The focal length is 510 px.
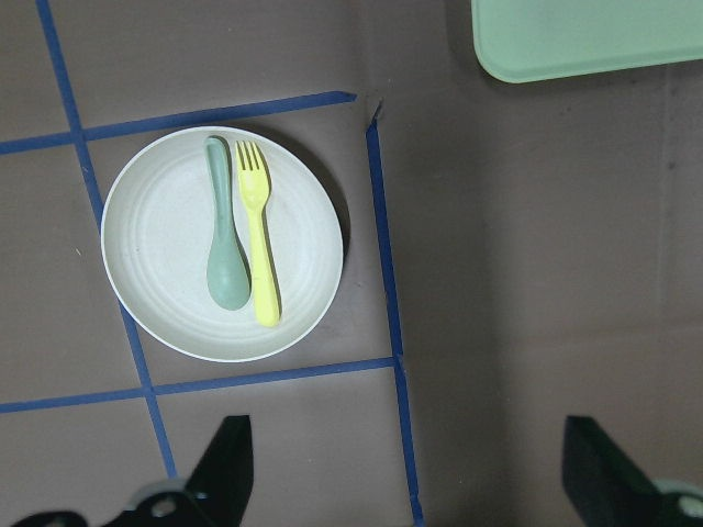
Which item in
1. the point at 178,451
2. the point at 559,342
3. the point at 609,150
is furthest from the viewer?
the point at 178,451

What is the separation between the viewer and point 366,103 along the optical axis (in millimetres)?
416

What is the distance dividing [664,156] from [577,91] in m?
0.094

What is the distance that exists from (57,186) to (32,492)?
0.319 metres

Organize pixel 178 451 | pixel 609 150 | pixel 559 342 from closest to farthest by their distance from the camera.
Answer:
1. pixel 609 150
2. pixel 559 342
3. pixel 178 451

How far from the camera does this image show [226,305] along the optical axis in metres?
0.455

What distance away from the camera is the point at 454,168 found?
1.411ft

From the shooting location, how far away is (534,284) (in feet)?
1.499

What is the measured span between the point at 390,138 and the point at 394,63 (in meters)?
0.059

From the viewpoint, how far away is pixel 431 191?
17.14 inches

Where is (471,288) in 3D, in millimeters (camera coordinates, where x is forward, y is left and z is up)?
(458, -105, -21)

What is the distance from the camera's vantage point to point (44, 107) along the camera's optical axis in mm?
416

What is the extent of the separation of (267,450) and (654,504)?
1.461 feet

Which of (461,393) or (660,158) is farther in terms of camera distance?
(461,393)

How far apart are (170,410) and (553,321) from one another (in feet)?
1.217

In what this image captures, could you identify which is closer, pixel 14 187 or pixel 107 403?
pixel 14 187

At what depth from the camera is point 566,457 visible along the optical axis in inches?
5.67

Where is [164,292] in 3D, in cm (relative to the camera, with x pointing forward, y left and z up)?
(45.8, 17.1, -2.4)

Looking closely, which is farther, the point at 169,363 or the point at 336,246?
the point at 169,363

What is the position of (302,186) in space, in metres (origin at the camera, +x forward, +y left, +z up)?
(0.429, 0.044, 0.067)

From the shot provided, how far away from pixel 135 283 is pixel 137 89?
163 millimetres

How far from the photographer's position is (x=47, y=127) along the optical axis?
1.382 ft

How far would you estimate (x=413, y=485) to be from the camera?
51.4 cm
